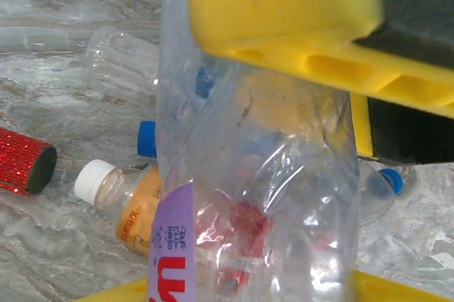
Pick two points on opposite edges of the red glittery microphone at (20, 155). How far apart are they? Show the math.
Physical size ≈ 3.8 cm
Opposite edges: (11, 191), (26, 136)
Apparent size = √((26 - 11)² + (191 - 136)²) = 57 px
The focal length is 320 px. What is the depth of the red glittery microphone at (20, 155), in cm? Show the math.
Depth = focal length · physical size / apparent size = 320 · 3.8 / 57 = 21.3 cm
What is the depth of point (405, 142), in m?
0.135
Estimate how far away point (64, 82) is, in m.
0.302
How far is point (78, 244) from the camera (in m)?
0.216
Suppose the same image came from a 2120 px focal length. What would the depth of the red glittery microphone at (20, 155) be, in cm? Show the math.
Depth = focal length · physical size / apparent size = 2120 · 3.8 / 57 = 141.3 cm
